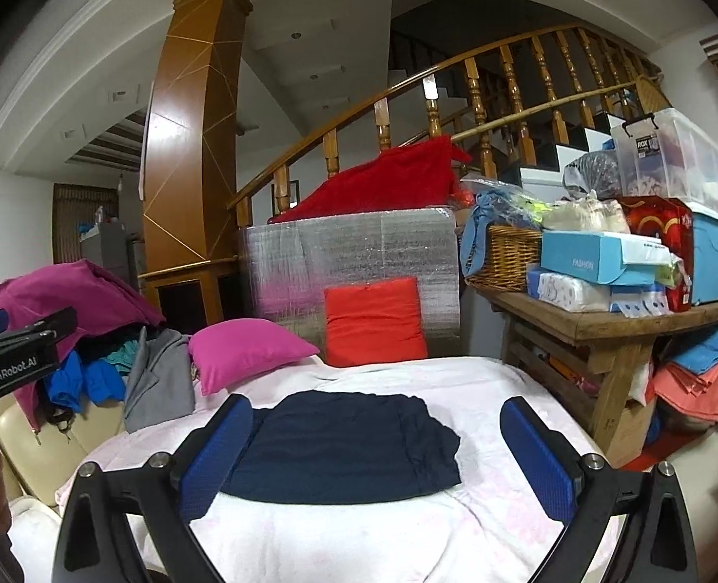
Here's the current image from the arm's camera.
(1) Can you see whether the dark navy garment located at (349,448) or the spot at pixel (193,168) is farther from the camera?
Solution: The spot at pixel (193,168).
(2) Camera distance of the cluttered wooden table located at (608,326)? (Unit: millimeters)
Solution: 479 mm.
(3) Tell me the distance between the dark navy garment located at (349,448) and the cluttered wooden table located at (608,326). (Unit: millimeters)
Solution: 605 mm.
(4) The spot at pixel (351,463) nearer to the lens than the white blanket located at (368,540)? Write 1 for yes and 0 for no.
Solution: 0
